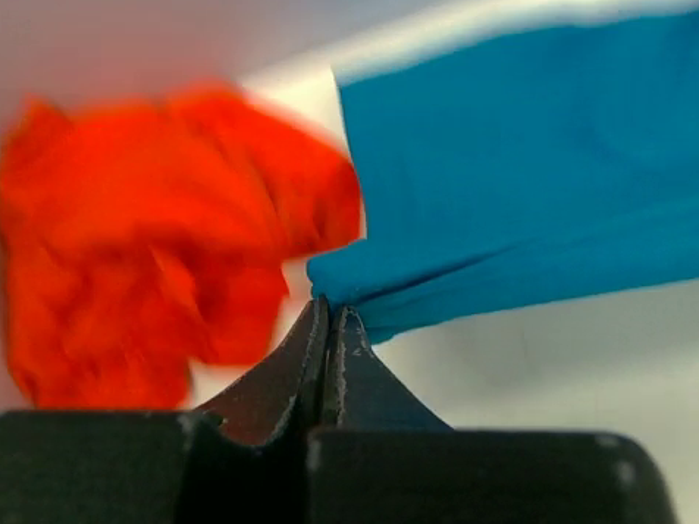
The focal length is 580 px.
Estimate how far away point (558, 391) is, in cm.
35.4
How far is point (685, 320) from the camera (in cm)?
36.0
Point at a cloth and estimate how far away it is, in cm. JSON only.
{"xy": [151, 219], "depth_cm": 36.1}
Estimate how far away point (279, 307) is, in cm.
38.5
